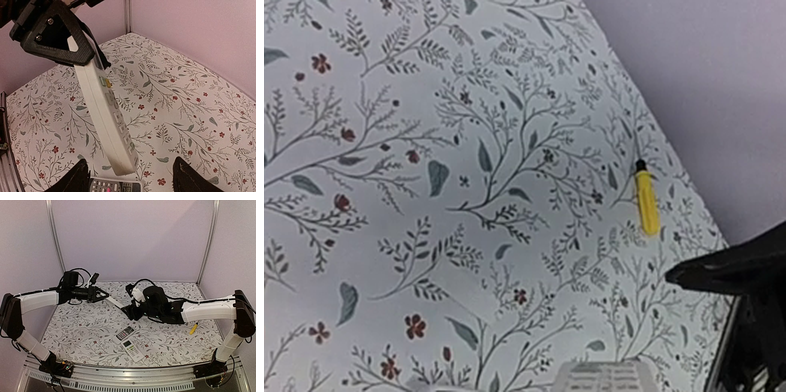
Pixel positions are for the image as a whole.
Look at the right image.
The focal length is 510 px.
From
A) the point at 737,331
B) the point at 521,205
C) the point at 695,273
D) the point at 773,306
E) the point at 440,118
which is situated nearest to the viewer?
the point at 695,273

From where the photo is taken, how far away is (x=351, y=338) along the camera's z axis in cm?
28.9

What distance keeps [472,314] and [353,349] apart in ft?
0.331

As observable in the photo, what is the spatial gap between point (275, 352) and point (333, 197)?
11.0 centimetres

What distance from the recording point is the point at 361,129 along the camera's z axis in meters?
0.358

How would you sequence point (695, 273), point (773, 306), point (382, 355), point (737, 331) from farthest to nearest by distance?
point (737, 331)
point (382, 355)
point (773, 306)
point (695, 273)

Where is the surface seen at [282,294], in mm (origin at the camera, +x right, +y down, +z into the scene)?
(-141, 55, 270)

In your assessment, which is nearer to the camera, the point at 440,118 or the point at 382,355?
the point at 382,355

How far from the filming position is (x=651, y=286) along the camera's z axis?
0.547 metres

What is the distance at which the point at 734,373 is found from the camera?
1.911 ft

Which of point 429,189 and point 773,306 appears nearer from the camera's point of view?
point 773,306

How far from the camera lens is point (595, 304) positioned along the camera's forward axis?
465mm

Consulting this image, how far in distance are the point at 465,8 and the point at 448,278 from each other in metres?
0.295

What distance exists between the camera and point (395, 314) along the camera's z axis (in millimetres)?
318

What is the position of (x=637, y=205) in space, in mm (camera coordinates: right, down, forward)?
(133, 11, 596)

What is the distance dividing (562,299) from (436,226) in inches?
5.27

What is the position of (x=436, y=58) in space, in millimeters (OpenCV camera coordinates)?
(-81, -123, 448)

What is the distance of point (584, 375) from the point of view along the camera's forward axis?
0.150 metres

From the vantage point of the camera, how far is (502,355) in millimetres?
365

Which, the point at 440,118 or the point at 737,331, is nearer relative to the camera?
the point at 440,118

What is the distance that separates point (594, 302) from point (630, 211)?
15.6 centimetres

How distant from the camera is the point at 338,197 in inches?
12.73

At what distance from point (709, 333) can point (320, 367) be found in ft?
1.601
